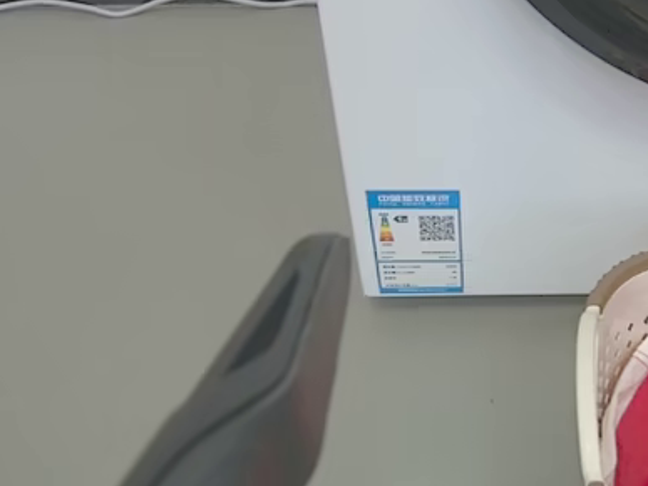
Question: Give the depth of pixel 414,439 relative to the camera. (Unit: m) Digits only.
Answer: 0.567

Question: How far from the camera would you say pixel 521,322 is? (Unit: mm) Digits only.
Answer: 626

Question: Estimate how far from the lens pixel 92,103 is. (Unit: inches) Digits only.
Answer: 36.7

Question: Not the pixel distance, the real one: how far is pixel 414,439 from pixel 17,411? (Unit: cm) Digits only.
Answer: 27.1

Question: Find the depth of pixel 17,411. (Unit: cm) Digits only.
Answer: 62.8

